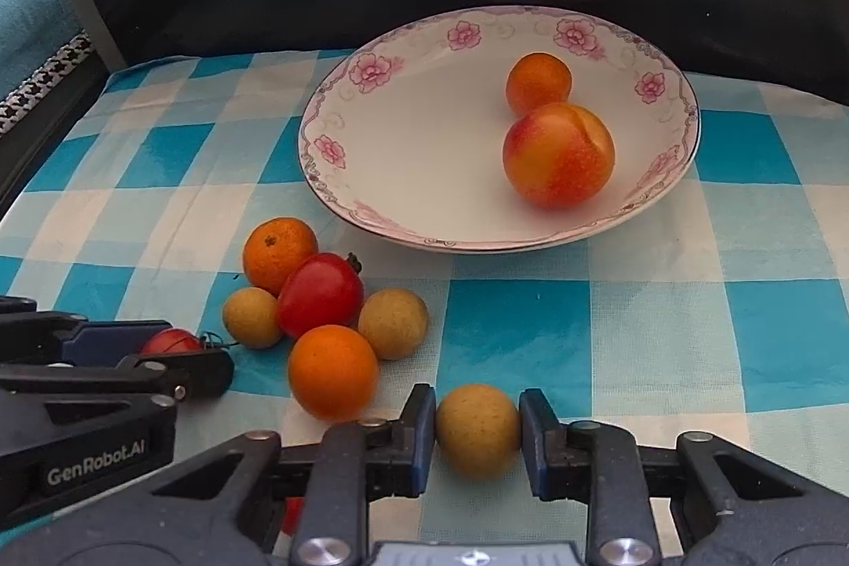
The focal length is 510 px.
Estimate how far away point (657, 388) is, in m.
0.171
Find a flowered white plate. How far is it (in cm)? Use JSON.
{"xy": [399, 159], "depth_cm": 23.9}
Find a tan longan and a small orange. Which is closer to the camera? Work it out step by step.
Tan longan: at (477, 429), depth: about 12.8 cm
Small orange: at (539, 81), depth: about 22.4 cm
Depths: 12.8 < 22.4
Answer: tan longan
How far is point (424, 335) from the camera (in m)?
0.185
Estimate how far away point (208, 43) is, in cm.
32.9
